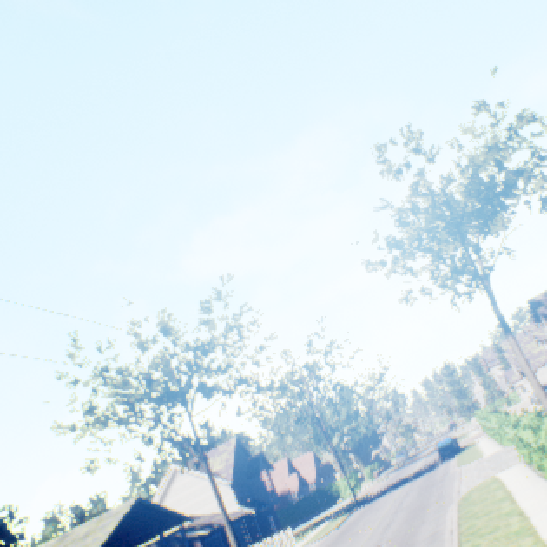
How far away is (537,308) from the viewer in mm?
50426

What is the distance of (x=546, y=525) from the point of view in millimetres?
12269

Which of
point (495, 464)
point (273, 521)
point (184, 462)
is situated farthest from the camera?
point (273, 521)

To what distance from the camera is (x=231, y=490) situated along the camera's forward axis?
5976 cm

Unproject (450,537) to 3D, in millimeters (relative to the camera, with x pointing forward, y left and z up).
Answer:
(16809, -5441, -7855)

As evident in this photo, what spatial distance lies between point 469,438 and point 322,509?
21.0 m

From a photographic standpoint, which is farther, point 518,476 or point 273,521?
point 273,521

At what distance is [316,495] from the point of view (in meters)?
69.5

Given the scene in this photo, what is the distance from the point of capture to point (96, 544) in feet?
97.9

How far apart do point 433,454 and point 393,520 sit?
4379 centimetres

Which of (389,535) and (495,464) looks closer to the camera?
(389,535)

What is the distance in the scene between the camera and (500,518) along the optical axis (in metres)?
15.2

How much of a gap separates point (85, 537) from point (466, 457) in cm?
2450

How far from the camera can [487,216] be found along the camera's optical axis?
41.9m

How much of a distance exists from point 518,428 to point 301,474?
67295 mm

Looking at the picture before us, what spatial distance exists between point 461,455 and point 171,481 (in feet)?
107

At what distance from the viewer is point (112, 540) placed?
31229mm

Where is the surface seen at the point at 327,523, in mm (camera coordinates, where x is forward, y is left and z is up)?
(43788, -4482, -18938)

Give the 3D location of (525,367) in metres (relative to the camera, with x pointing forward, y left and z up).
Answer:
(37.74, -17.81, -6.44)

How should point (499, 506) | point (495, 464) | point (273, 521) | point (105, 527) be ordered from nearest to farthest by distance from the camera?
point (499, 506) → point (495, 464) → point (105, 527) → point (273, 521)

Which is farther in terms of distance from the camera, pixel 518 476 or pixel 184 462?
pixel 184 462

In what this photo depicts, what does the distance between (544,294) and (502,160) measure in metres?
20.2

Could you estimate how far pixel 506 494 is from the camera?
1820 centimetres
